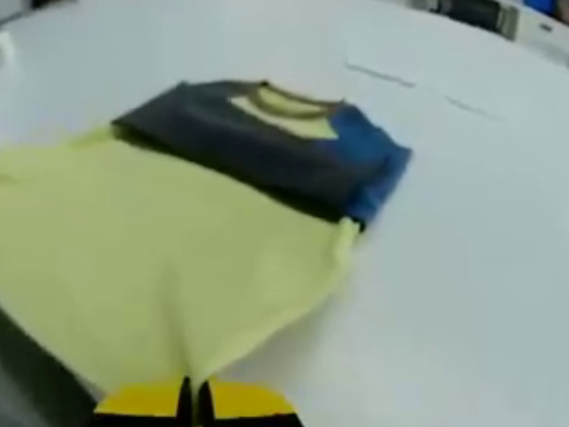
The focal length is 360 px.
Input: Calculate the distance from point x=209, y=35 to point x=141, y=158. Give it in cm.
Output: Approximately 48.0 cm
Input: Calculate the distance from point x=163, y=232 to point x=185, y=48. Give it in cm.
Output: Approximately 52.3 cm
Input: Calculate the distance from point x=357, y=381 to point x=281, y=177. Give it in cm.
Output: Approximately 17.9 cm
Input: camera to point x=185, y=48 distance pls
Give it in cm.
Output: Approximately 64.2 cm
